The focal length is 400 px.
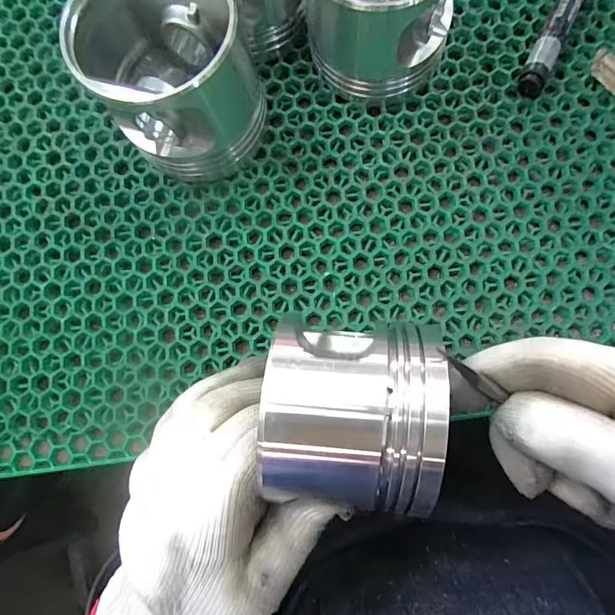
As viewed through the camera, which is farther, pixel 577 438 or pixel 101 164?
pixel 101 164

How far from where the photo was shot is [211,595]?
0.151 metres

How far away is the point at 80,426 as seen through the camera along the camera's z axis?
228 mm

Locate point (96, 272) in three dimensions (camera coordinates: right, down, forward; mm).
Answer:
(-121, -19, 246)

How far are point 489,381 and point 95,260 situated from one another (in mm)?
223

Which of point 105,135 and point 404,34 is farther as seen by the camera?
point 105,135

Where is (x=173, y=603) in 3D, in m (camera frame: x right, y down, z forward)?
(-0.051, 0.113, 0.150)

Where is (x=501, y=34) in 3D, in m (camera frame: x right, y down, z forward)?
(0.120, -0.166, 0.252)

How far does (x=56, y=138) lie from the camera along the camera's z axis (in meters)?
0.267

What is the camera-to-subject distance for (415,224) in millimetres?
236

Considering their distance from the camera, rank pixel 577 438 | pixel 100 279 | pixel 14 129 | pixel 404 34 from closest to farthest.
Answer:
pixel 577 438 → pixel 404 34 → pixel 100 279 → pixel 14 129

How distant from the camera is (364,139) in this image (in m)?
0.247

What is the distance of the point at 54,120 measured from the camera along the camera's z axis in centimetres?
27.1

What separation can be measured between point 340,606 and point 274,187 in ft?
0.901

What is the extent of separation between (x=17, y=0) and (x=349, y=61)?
8.90 inches

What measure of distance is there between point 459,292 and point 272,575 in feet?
0.551

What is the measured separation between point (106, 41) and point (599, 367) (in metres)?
0.273

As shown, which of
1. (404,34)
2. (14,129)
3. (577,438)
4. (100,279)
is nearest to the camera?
(577,438)

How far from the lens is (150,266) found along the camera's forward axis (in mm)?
244

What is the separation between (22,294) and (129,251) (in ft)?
0.214

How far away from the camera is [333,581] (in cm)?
27.9

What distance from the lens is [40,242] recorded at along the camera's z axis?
9.97 inches
